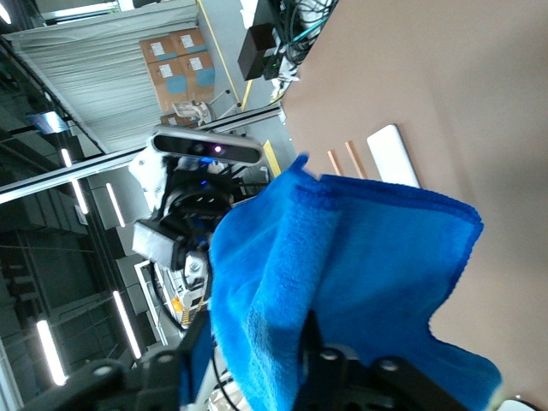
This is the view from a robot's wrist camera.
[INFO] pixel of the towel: [359, 257]
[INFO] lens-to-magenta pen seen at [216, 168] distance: no magenta pen in view
